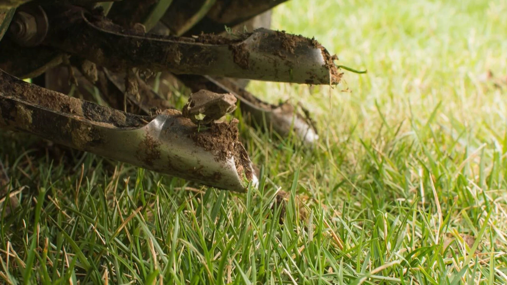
What's the camera's distance to the muddy metal tine at (192, 51) in centimeters?
33 cm

Longest side of the muddy metal tine at (192, 51) — how long in centimeters?
12 cm

